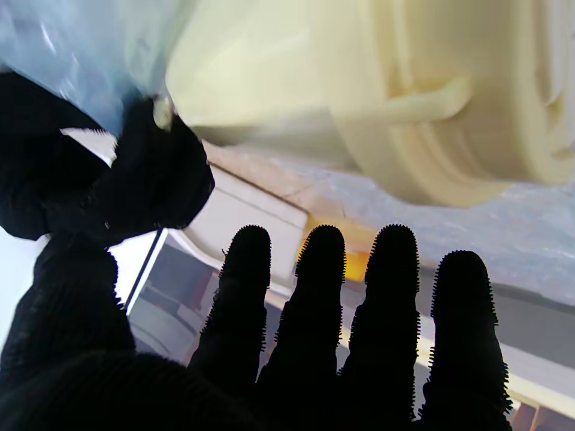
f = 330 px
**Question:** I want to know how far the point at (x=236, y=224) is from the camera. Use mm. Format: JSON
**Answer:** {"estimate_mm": 471}

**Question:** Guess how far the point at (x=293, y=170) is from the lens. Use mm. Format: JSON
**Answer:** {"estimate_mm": 374}

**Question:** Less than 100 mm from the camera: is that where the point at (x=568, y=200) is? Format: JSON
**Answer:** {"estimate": false}

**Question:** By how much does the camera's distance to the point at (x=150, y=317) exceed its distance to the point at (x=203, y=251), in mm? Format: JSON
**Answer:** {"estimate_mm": 601}

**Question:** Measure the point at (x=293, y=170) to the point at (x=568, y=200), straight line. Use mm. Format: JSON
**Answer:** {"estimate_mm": 244}

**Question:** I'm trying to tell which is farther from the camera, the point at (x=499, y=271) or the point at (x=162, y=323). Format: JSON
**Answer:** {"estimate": "point at (x=162, y=323)"}

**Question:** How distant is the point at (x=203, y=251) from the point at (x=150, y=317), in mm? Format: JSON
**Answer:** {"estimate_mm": 740}

